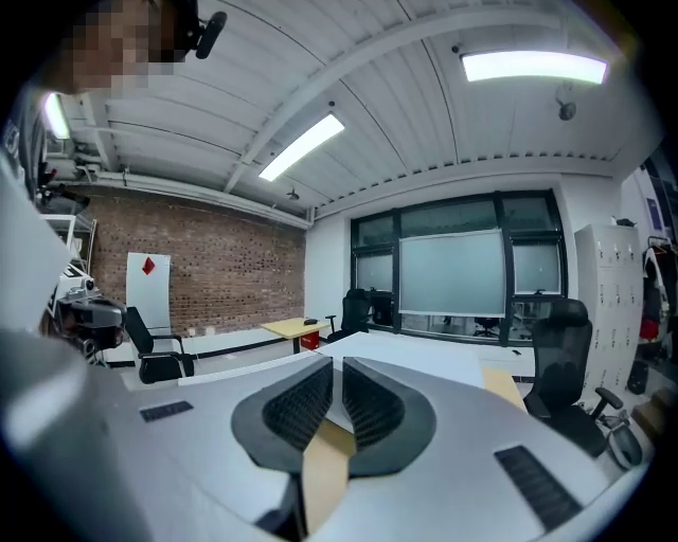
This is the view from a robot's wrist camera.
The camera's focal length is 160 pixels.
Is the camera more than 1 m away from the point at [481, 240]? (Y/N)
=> Y.
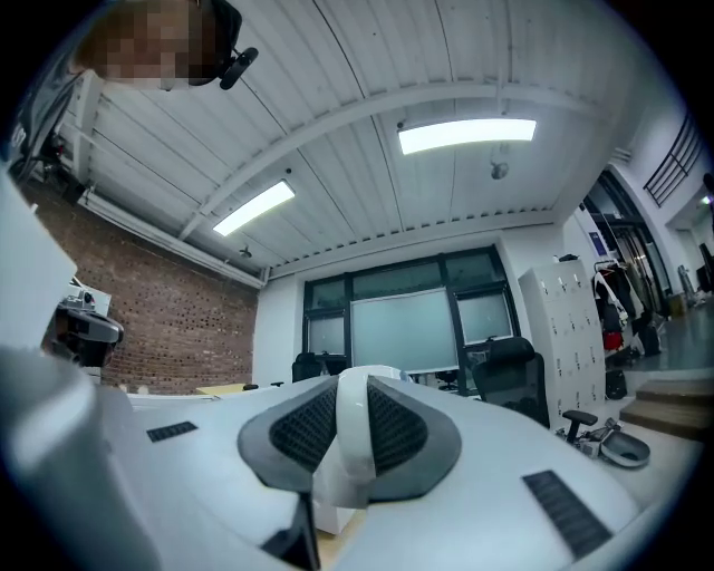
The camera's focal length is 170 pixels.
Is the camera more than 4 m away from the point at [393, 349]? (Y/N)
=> N.
